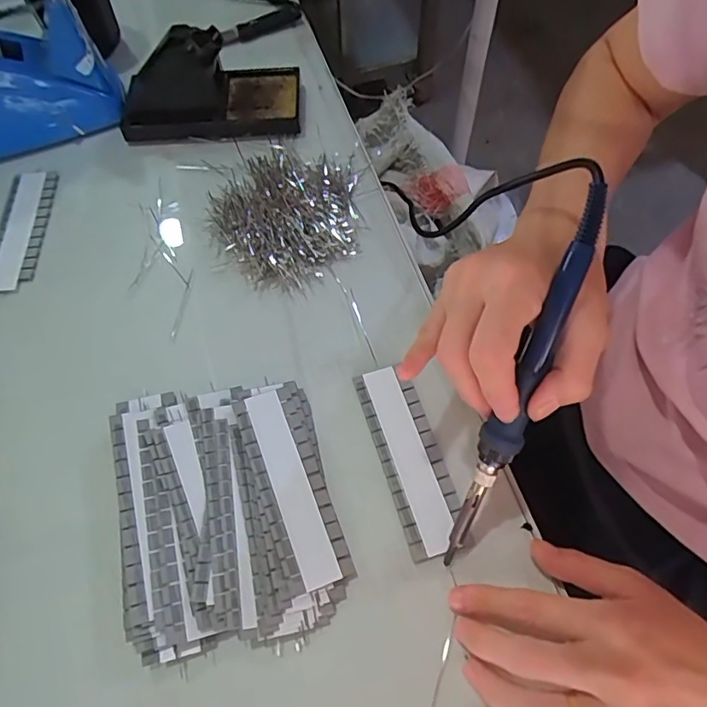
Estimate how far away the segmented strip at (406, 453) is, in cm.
35.3
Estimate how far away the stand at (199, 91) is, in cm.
48.2
